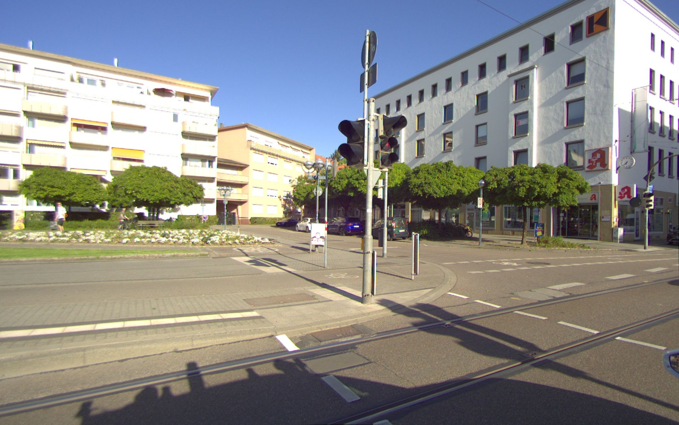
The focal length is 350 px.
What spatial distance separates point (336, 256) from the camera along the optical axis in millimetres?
13474

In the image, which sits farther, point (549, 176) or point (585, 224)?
point (585, 224)

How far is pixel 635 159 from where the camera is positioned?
2712cm

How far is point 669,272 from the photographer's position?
1054cm

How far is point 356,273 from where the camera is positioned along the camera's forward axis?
9.25 meters

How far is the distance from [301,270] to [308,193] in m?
29.2

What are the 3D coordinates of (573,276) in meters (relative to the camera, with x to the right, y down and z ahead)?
(6.17, 1.57, 9.30)

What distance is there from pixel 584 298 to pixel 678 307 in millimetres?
1452

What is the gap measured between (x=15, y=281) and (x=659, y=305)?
1224 cm

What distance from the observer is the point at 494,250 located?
17.2 m

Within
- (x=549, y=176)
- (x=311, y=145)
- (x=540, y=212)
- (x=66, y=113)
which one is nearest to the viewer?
(x=549, y=176)

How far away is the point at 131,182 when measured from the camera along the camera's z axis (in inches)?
1129

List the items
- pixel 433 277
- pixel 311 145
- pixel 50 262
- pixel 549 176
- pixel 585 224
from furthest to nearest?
pixel 311 145, pixel 585 224, pixel 549 176, pixel 50 262, pixel 433 277

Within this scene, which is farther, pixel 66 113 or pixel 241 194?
pixel 241 194

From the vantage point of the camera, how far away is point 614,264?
11723 mm

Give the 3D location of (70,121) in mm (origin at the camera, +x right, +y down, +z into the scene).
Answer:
(-31380, -10400, 40212)

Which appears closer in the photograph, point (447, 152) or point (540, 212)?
point (540, 212)

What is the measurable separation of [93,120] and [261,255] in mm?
40207

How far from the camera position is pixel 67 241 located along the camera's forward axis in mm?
15356

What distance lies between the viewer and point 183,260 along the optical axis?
11.2 metres

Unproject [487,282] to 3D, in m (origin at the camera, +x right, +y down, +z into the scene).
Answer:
(3.46, 1.54, 8.30)

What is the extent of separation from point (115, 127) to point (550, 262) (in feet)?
158

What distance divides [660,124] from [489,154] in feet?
45.0
